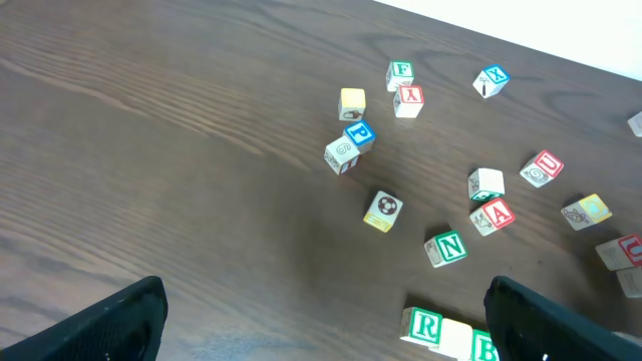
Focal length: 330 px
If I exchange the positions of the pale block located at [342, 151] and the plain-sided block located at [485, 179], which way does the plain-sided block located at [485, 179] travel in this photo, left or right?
left
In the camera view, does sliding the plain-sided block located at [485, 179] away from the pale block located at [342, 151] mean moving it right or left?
right
